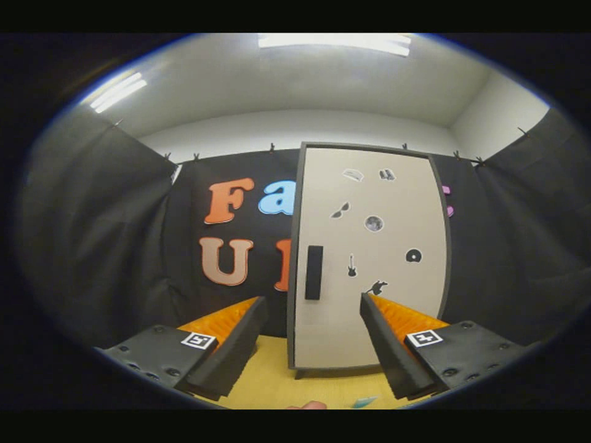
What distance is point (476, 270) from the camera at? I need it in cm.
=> About 75.1 cm
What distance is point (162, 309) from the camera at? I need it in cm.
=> About 90.1 cm
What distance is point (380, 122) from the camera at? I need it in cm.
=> About 199.5 cm
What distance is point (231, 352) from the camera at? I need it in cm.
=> About 7.2 cm
